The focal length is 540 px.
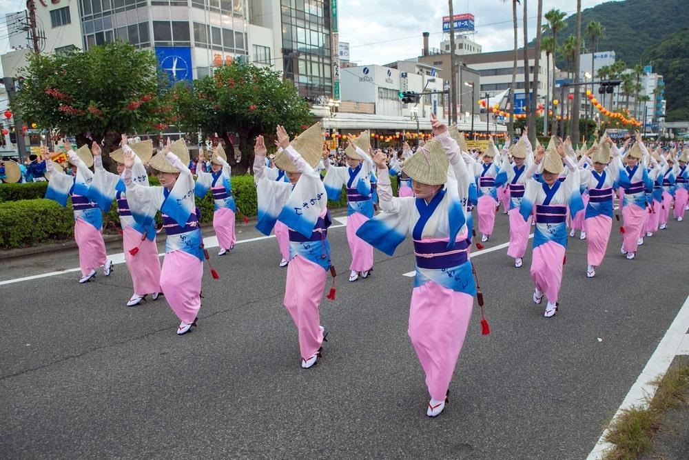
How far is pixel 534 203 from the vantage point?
22.0ft

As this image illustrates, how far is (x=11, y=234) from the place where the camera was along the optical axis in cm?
966

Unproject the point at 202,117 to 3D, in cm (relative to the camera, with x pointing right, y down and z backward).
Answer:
(-435, -343, -1656)

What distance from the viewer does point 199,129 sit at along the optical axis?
1770 centimetres

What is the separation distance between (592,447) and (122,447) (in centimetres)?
302

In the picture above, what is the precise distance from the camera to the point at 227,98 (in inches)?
632

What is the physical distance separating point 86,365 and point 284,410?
7.02 feet

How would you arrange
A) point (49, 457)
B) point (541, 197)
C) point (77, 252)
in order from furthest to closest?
point (77, 252), point (541, 197), point (49, 457)

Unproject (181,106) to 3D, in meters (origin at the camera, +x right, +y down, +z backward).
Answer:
(-5.07, -3.84, -16.88)

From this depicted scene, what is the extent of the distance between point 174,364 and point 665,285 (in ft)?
21.5

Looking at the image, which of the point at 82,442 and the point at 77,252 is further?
the point at 77,252

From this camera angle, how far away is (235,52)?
34344mm

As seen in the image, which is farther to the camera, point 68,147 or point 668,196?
point 668,196

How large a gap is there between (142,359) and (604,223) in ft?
22.2

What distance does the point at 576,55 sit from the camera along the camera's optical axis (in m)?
32.6

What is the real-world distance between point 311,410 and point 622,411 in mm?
2220

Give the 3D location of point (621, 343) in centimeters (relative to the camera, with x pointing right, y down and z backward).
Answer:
(272, 111, -532)

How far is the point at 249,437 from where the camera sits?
3.62 meters

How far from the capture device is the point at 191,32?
31266mm

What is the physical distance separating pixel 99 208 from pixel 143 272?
6.24 feet

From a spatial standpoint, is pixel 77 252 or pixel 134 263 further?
pixel 77 252

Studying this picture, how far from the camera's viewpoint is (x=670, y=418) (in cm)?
371

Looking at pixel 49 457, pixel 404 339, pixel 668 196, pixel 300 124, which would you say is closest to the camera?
pixel 49 457
